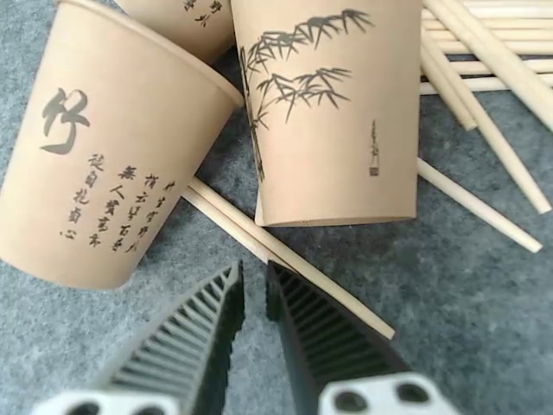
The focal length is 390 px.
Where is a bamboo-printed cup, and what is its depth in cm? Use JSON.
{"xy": [333, 113], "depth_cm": 11.5}
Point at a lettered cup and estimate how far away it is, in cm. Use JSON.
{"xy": [104, 165], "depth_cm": 12.5}
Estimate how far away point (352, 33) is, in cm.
11.4
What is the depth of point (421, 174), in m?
0.163
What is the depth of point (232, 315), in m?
0.112
